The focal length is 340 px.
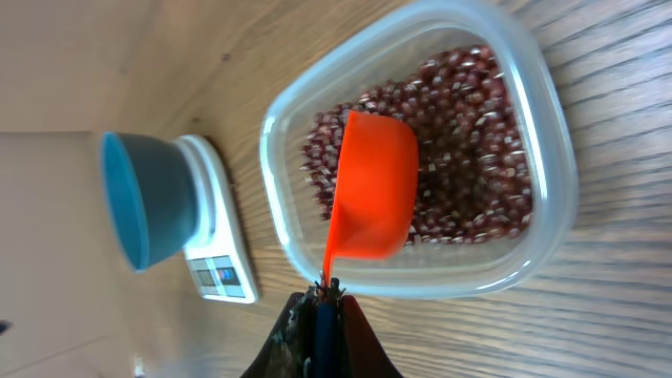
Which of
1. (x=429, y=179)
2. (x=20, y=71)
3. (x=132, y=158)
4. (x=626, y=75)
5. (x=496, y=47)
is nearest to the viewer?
(x=496, y=47)

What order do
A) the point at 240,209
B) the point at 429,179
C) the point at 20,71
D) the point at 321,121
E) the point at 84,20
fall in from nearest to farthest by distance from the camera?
1. the point at 429,179
2. the point at 321,121
3. the point at 240,209
4. the point at 84,20
5. the point at 20,71

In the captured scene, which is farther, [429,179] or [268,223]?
[268,223]

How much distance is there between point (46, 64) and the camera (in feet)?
2.042

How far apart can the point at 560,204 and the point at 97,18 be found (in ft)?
2.194

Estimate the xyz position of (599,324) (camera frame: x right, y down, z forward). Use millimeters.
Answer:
(128, 66, 163)

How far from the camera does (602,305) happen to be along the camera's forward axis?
161 millimetres

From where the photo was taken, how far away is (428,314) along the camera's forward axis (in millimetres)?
234

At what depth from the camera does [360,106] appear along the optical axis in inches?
7.70

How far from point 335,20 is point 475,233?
0.601ft

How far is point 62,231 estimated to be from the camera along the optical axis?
0.959 metres

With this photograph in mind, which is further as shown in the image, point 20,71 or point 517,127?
point 20,71

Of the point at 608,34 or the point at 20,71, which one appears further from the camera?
the point at 20,71

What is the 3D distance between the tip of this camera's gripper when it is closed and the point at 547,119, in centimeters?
8.8

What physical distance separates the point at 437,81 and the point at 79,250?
1.163 metres

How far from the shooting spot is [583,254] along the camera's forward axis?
163 millimetres

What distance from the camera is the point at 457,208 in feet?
0.568

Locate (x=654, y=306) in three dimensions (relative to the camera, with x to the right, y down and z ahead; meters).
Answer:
(0.140, 0.052, 0.147)

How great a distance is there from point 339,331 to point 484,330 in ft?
0.556

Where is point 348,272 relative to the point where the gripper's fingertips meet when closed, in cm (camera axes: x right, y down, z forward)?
(0.8, 1.2, 9.2)

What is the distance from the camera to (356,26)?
23.8 centimetres

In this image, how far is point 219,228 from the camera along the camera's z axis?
397mm

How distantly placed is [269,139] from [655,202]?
0.625ft

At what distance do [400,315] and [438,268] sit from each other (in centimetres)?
12.1

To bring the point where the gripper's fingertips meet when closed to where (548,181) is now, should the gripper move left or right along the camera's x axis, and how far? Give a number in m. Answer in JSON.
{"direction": "right", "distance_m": 0.067}

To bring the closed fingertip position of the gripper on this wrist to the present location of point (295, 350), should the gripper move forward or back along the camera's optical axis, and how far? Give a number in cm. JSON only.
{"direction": "back", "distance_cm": 3.3}

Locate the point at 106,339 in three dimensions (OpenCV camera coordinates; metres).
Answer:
(-0.675, 0.454, 1.005)
